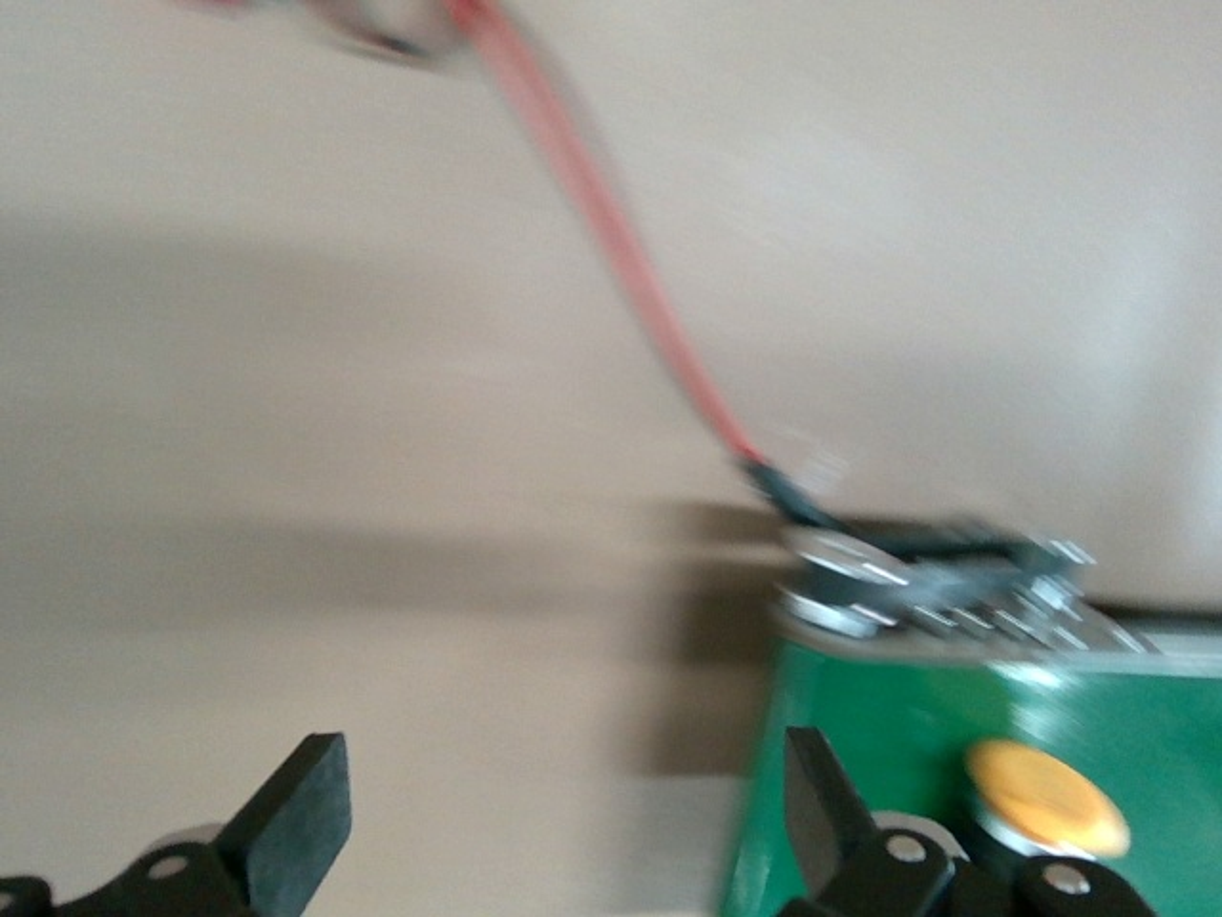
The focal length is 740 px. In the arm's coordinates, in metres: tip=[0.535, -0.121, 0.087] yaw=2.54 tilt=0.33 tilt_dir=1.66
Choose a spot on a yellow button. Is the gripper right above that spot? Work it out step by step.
Yellow button: pixel (1033, 791)
Spot straight below the gripper: (526, 558)
Gap right in the picture ≈ 0.145 m
Gap up in the picture ≈ -0.059 m
Picture right, in the arm's axes = (cos(yaw), sin(yaw)) = (cos(2.54), sin(2.54)) = (-0.824, 0.566)
Picture up, in the arm's axes = (-sin(yaw), cos(yaw)) = (-0.566, -0.824)
Move = gap right × picture right + gap up × picture up = 0.145 × (-0.824, 0.566) + (-0.059) × (-0.566, -0.824) = (-0.086, 0.131) m
Goal = tip + move = (0.535, -0.121) + (-0.086, 0.131) = (0.449, 0.010) m
Length of the move = √((-0.086)² + 0.131²) = 0.157 m
Lined up (within 0.02 m)? 0.157 ≥ 0.02, so no
